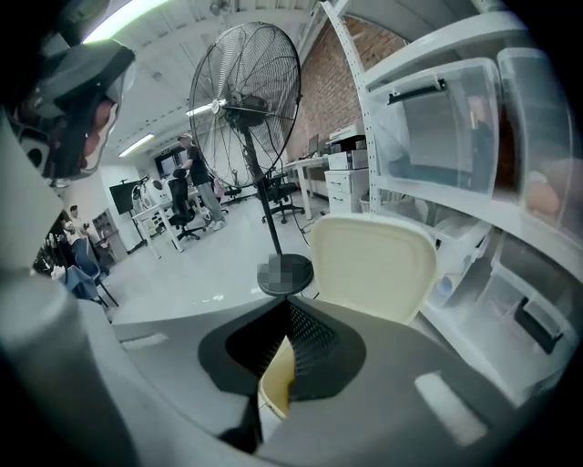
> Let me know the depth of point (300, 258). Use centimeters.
Approximately 106 cm.
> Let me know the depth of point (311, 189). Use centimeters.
Approximately 298 cm.
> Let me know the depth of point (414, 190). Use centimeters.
Approximately 34 cm.
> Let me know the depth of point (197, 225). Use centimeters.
Approximately 260 cm.
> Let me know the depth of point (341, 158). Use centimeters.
Approximately 102 cm.
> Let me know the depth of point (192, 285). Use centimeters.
Approximately 107 cm.
